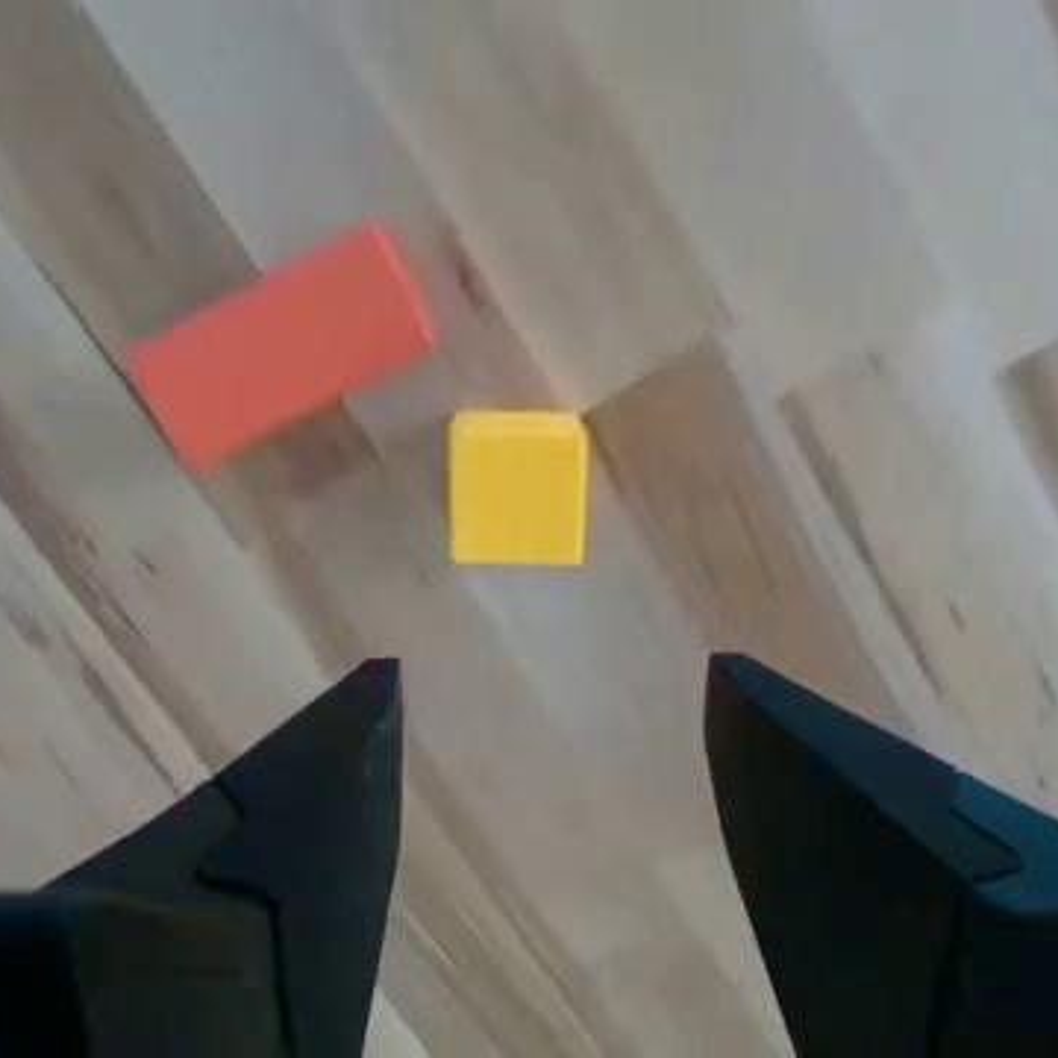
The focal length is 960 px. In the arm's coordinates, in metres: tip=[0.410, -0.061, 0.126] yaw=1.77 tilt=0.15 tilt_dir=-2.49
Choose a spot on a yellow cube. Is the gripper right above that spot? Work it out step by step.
Yellow cube: at (518, 483)
Going straight down, the gripper lands at: (554, 513)
Gap right in the image: about -0.008 m
Gap up in the image: about 0.007 m
Image right, in the arm's axes = (cos(yaw), sin(yaw)) = (cos(1.77), sin(1.77)) = (-0.198, 0.980)
Image up, in the arm's axes = (-sin(yaw), cos(yaw)) = (-0.980, -0.198)
Move = gap right * image right + gap up * image up = -0.008 * (-0.198, 0.980) + 0.007 * (-0.980, -0.198) = (-0.005, -0.009) m
New position = tip + move = (0.410, -0.061) + (-0.005, -0.009) = (0.405, -0.070) m
Length of the move = sqrt((-0.005)^2 + (-0.009)^2) = 0.010 m
Lined up (within 0.02 m)? 0.010 < 0.02, so yes
